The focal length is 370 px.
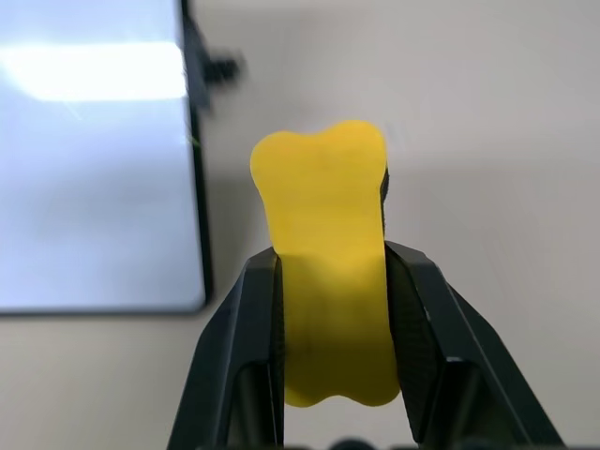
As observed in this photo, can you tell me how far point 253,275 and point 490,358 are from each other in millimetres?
47

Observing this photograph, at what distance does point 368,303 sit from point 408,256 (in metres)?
0.01

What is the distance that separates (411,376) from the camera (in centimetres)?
7.2

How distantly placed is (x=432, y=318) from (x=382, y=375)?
2.6cm

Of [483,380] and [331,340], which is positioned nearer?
[483,380]

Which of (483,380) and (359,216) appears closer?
(483,380)

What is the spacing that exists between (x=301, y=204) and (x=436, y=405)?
0.164 ft

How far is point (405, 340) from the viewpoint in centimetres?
7.6

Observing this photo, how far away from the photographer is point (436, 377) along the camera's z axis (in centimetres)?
6.2

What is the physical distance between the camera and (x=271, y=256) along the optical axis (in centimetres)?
8.9

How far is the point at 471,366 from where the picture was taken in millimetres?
60

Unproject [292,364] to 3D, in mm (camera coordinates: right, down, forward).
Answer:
(0, 32, 86)

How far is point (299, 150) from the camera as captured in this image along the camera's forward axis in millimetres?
92

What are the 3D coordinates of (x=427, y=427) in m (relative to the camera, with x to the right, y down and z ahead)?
(0.024, 0.037, 0.067)

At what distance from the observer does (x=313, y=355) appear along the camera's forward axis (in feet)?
0.28

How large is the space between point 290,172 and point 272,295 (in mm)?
33

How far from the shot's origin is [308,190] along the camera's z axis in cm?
8.9

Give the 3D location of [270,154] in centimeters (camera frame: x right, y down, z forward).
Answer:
(-0.6, -1.8, 9.3)

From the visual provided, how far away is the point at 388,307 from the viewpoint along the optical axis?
8.8 centimetres

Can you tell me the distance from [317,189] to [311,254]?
0.02 meters
